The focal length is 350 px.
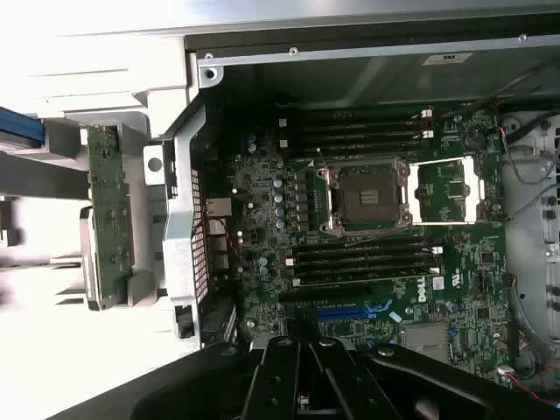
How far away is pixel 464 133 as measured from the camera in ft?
1.165

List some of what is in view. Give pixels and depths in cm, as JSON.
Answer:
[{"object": "gpu", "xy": [109, 219], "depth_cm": 30.8}, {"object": "open CPU socket", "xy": [363, 197], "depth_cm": 35.3}]

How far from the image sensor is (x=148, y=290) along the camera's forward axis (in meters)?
0.362

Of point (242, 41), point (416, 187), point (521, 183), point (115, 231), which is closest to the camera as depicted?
point (242, 41)

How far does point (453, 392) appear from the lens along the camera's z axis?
84 mm

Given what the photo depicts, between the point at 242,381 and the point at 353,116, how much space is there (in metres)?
0.305

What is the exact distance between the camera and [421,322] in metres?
0.360

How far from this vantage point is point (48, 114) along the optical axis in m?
0.241

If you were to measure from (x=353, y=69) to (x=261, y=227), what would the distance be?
0.566ft

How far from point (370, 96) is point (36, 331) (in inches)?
16.80

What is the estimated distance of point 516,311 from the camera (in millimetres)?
364

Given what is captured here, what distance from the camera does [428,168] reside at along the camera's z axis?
356 mm

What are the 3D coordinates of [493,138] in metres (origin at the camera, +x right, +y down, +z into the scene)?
(0.225, -0.079, 0.357)

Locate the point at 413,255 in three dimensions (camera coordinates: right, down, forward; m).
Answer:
(0.138, 0.043, 0.354)

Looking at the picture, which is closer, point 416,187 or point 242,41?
point 242,41

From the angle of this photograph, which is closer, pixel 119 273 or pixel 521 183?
pixel 119 273

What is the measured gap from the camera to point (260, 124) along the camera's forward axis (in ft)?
1.145

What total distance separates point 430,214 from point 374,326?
130mm
